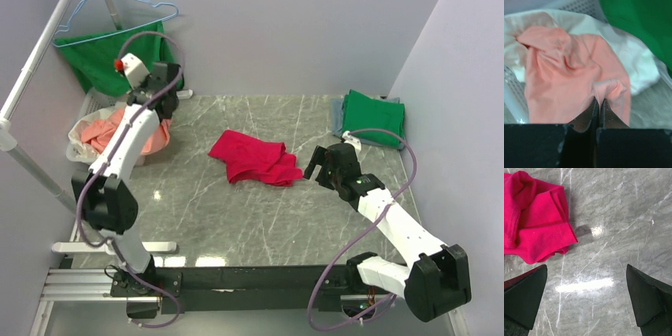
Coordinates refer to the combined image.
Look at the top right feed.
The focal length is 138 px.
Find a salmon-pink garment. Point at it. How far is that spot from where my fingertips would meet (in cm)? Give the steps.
Where the fingertips would meet: at (601, 101), depth ≈ 14.9 cm
Salmon-pink garment: at (566, 70), depth ≈ 29.8 cm
Forward = object depth − fingertip depth = 29.8 − 14.9 = 14.9 cm
Right of the fingertips ≈ -8.3 cm
Down from the fingertips ≈ -5.0 cm
Distance = √(forward² + right² + down²) = √(14.9² + (-8.3)² + (-5.0)²) = 17.8 cm
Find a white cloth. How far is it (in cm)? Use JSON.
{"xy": [635, 59], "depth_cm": 32.5}
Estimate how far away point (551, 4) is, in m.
0.321
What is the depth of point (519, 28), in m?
0.293
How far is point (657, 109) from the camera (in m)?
0.411
